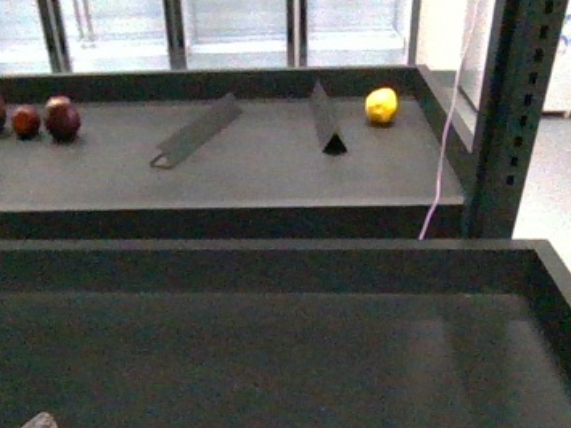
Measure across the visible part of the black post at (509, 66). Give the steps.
Real span ≈ 7.0 cm
Opposite edges: (487, 61), (548, 76)
Span in the image = √((548 - 487)² + (76 - 61)²) = 63 px
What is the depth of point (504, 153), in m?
0.780
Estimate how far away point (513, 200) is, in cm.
82.2
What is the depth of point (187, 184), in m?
1.144
